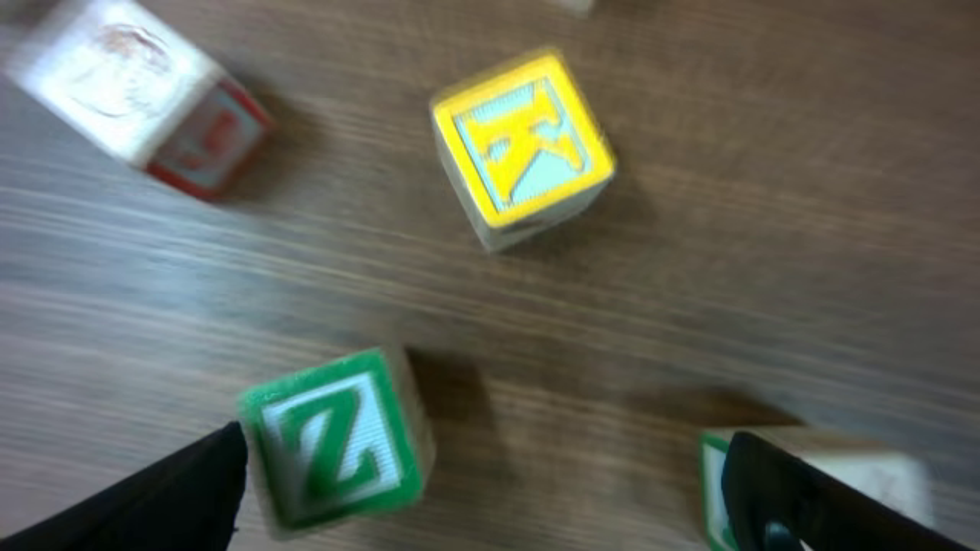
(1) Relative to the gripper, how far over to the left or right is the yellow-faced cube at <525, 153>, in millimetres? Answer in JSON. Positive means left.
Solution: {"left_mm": -8}
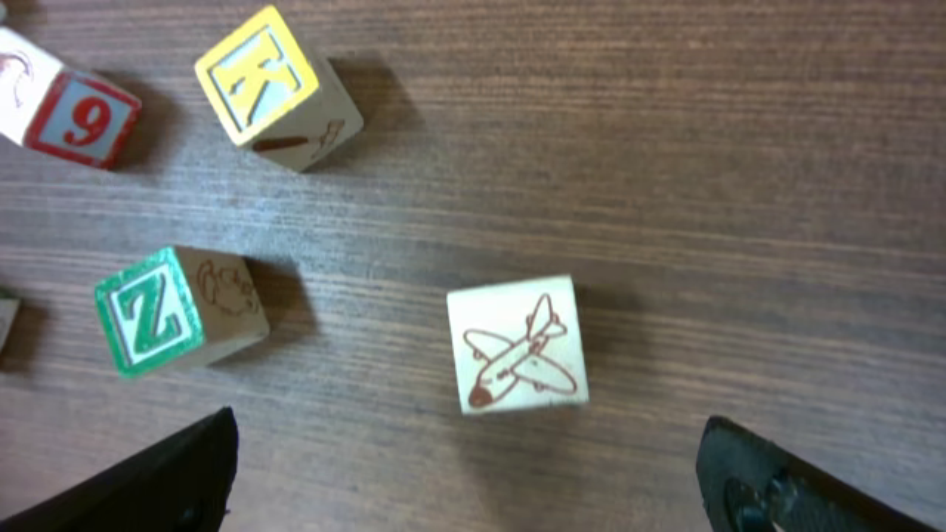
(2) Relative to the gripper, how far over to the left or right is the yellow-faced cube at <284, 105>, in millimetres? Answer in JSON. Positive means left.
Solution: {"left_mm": 49}
